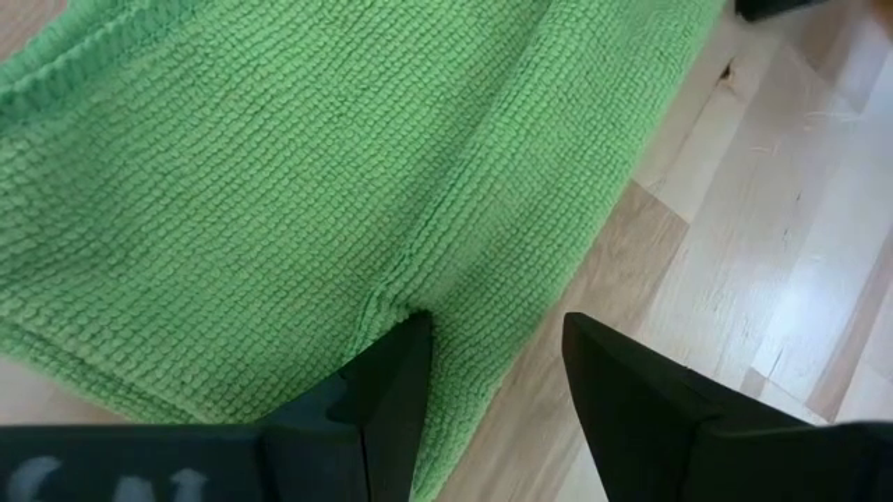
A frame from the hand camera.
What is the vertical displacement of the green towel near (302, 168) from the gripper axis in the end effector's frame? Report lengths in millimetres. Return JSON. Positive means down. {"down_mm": -38}
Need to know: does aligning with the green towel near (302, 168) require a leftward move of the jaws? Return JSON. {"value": true}
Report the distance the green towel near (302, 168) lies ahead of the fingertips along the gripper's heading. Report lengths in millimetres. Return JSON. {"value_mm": 9}
